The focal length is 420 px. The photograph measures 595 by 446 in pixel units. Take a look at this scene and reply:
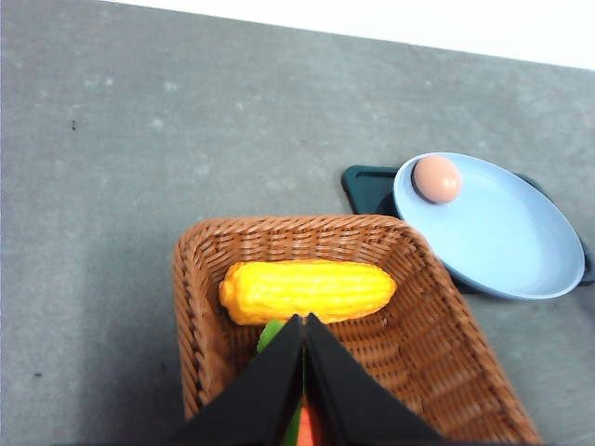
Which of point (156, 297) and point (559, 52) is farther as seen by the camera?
point (559, 52)

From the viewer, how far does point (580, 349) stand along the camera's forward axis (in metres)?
0.399

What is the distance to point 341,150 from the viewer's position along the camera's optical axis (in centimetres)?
51.3

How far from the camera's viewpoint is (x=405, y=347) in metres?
0.327

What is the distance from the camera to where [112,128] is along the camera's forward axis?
0.433 m

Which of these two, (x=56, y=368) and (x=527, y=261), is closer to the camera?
(x=56, y=368)

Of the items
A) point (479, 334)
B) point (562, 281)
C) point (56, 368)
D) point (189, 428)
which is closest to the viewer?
point (189, 428)

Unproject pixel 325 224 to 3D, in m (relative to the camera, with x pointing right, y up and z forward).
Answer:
(0.013, -0.002, 0.328)

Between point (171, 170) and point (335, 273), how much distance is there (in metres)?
0.209

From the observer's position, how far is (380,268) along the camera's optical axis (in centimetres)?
35.7

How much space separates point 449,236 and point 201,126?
0.297m

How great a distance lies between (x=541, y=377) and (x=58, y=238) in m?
0.415

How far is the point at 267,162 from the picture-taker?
0.461 m

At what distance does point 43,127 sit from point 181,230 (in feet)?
0.586

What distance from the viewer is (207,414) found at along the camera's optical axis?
7.5cm

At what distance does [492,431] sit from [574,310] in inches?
9.09

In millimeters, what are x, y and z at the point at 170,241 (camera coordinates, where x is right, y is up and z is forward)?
(-118, -16, 359)

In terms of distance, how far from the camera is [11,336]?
27.5cm

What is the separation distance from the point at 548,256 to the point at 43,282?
0.481 meters

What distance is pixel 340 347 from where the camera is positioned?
0.341ft

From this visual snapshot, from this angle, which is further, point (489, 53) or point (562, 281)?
point (489, 53)

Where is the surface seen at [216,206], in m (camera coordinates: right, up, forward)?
(-0.088, 0.015, 0.399)

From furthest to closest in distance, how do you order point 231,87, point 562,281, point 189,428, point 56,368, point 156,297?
point 231,87
point 562,281
point 156,297
point 56,368
point 189,428
